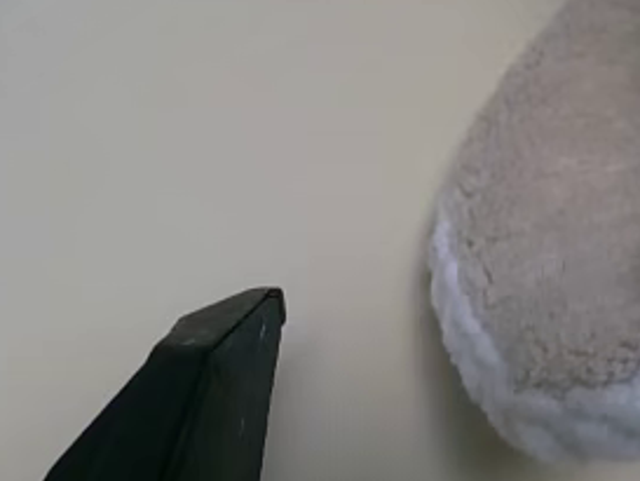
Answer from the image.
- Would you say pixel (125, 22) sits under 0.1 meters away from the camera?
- no
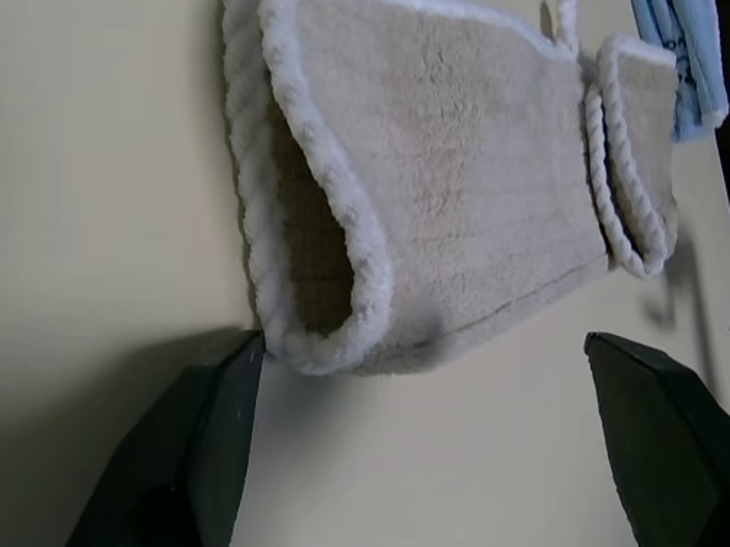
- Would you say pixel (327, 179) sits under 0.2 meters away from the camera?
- yes
